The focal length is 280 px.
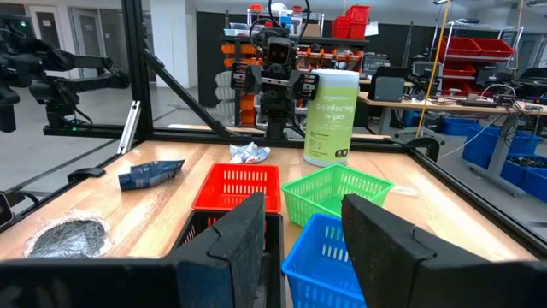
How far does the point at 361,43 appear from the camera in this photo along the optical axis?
7.444 ft

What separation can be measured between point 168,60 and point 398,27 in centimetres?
392.7

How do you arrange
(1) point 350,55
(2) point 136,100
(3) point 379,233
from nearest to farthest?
(3) point 379,233 → (2) point 136,100 → (1) point 350,55

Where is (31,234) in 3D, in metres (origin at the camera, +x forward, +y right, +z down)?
(0.370, -0.327, 0.104)

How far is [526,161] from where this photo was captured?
2727mm

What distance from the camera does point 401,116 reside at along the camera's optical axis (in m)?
3.789

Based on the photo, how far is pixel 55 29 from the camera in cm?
436.5

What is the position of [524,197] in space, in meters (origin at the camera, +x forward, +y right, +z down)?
(2.550, 2.326, 0.369)

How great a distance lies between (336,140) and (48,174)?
2.885 meters

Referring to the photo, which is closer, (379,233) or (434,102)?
(379,233)

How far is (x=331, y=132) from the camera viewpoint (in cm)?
62.5

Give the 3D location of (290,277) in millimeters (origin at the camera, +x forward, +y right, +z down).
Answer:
(247, 14, 107)

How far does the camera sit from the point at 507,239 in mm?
419

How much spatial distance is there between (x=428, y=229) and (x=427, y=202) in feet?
0.337

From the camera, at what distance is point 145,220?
41.7 centimetres

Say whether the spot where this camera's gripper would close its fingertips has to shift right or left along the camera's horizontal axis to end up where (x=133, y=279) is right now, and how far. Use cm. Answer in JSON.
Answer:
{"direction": "left", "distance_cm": 2.8}

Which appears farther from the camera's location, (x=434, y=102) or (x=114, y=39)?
(x=114, y=39)

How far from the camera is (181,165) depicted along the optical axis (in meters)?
0.582

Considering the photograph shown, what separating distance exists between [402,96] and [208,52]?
3.272 meters

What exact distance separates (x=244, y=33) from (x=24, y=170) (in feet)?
7.990

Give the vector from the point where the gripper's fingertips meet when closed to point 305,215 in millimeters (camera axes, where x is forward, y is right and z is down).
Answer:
(289, 35, 64)

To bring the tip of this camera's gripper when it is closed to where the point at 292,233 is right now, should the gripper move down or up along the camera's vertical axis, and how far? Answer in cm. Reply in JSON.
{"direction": "down", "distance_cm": 9.3}

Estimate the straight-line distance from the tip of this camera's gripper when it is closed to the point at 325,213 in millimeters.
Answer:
263

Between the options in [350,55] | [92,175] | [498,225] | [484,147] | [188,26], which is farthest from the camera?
[188,26]

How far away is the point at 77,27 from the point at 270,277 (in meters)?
5.611

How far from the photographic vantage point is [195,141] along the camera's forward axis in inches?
31.33

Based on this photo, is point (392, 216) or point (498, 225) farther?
point (498, 225)
